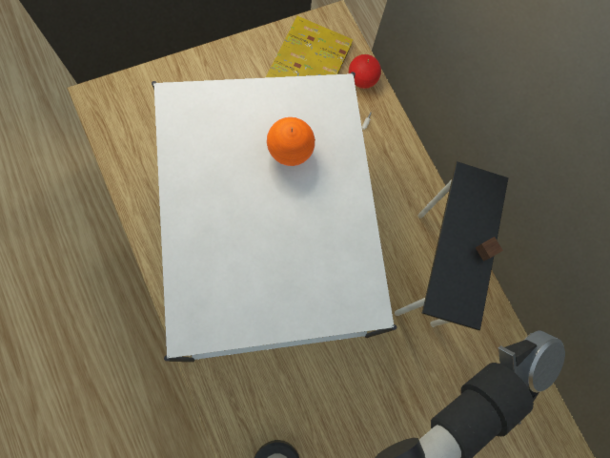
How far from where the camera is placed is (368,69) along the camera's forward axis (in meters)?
0.998

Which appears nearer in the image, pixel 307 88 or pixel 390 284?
pixel 307 88

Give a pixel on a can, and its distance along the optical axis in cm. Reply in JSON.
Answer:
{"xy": [541, 362], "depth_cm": 66.7}

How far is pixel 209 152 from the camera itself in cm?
76.1

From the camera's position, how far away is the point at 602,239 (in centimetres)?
83.0

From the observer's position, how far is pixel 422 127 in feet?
4.252

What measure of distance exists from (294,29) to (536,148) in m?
0.564

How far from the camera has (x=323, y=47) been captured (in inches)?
41.65

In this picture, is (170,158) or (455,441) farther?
(170,158)

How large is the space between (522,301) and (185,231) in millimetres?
855

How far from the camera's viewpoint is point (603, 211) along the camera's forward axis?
0.803 metres

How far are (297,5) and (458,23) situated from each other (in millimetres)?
518

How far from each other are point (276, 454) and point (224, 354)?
0.192 m

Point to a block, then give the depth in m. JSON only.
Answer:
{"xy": [489, 249], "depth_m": 0.721}

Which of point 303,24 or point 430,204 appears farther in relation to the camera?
point 303,24

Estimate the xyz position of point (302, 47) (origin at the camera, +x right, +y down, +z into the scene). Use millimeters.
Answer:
(-4, -391, 1054)

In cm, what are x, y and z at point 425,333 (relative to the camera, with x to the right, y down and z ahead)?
(23.2, 20.0, 92.3)

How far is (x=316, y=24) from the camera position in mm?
1072

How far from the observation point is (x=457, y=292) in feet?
2.380
